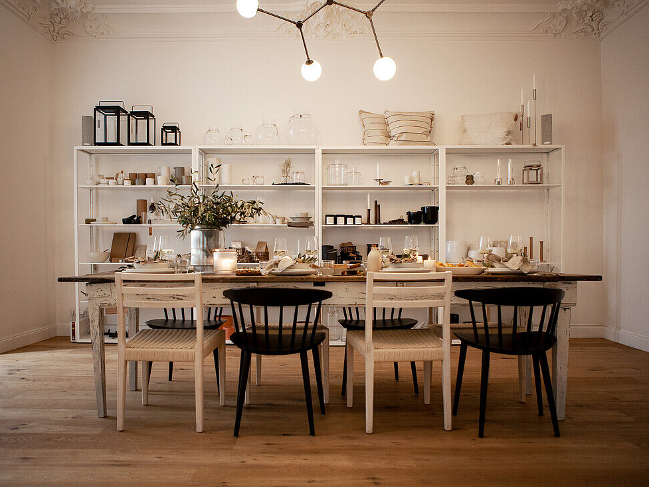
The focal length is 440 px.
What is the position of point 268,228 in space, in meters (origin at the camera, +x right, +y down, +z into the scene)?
(-0.64, -0.17, 4.95)

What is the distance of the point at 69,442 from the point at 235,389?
3.65ft

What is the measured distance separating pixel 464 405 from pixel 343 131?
3.23 metres

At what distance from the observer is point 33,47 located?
181 inches

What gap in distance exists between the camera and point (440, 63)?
197 inches

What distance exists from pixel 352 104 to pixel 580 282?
3.22m

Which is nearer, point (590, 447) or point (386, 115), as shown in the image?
point (590, 447)

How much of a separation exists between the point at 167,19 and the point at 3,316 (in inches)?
141

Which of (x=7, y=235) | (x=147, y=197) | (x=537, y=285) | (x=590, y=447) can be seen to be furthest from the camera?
(x=147, y=197)

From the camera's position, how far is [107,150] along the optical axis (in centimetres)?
467

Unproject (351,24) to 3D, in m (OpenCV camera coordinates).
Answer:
(0.30, -2.46, 4.93)

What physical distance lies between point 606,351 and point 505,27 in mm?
3590

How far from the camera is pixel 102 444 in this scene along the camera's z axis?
2.17 meters

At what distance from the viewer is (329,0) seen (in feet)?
9.04

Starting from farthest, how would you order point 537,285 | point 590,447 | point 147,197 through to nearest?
point 147,197
point 537,285
point 590,447

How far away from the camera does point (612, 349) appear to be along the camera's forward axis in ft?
14.2

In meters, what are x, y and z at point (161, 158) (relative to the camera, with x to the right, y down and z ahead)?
(-1.85, -0.96, 4.91)

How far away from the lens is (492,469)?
1.96 meters

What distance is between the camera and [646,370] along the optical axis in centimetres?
357

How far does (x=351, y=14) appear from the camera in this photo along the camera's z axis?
4884mm

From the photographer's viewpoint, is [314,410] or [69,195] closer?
[314,410]

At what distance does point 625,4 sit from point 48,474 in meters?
6.05

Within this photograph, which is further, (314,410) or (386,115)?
(386,115)
